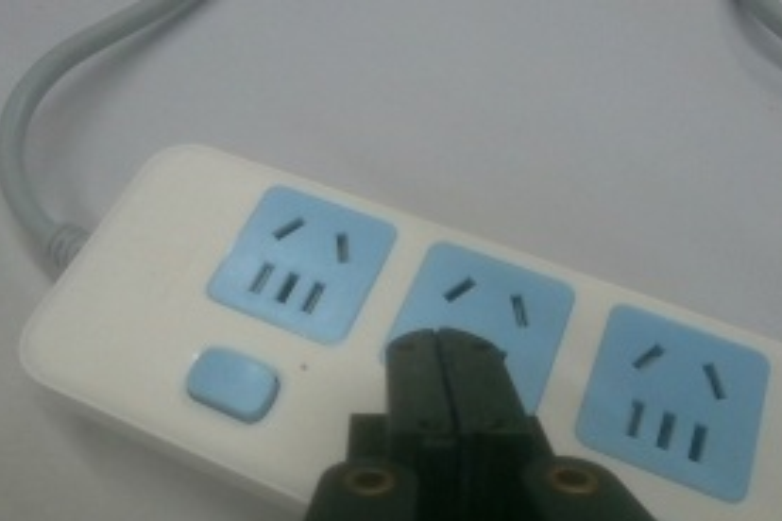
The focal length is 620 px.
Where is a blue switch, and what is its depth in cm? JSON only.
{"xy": [230, 378], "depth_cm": 12.7}
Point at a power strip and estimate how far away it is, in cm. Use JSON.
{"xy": [247, 281], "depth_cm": 13.9}
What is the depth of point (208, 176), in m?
0.15
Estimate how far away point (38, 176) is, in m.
0.19
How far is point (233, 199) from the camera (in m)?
0.15
